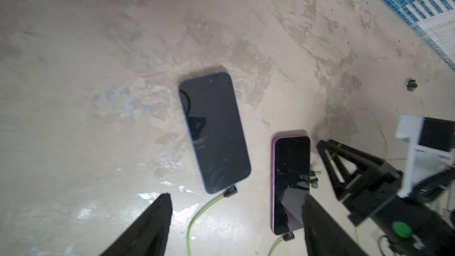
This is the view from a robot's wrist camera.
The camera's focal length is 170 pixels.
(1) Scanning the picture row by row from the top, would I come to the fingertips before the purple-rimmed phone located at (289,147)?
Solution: No.
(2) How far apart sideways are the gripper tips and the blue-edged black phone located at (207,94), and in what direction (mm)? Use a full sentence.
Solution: The horizontal offset in the image from the tool tip to the blue-edged black phone located at (207,94) is 42 millimeters left.
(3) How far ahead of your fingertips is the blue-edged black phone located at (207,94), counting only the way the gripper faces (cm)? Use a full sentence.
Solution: The fingertips would draw level with the blue-edged black phone located at (207,94) after a forward move of 14.3 centimeters.
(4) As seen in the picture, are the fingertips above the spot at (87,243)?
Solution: Yes.
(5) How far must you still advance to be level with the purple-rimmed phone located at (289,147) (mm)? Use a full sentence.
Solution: To be level with the purple-rimmed phone located at (289,147), the gripper must still advance 155 millimeters.
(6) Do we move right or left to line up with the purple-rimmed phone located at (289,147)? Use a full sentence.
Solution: From the hand's current position, the purple-rimmed phone located at (289,147) is to the right.
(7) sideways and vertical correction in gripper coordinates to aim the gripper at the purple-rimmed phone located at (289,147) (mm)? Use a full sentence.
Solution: The sideways and vertical offset from the gripper's axis to the purple-rimmed phone located at (289,147) is 80 millimeters right and 92 millimeters down.
